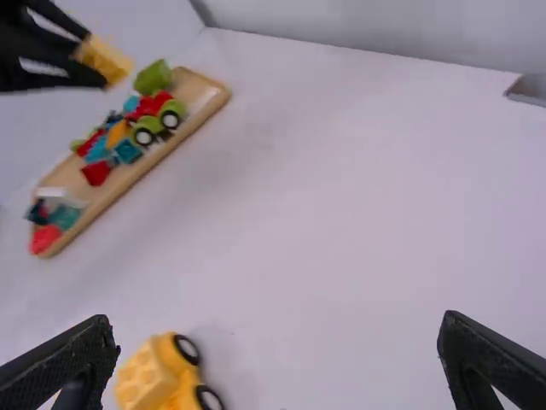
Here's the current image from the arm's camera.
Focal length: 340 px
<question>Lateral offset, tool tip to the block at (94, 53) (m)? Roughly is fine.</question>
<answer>Left 0.13 meters.</answer>
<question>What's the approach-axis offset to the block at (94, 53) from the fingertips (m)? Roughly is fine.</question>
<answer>Roughly 0.18 meters.</answer>
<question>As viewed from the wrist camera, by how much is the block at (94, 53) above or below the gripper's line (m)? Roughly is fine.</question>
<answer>Up 0.07 meters.</answer>
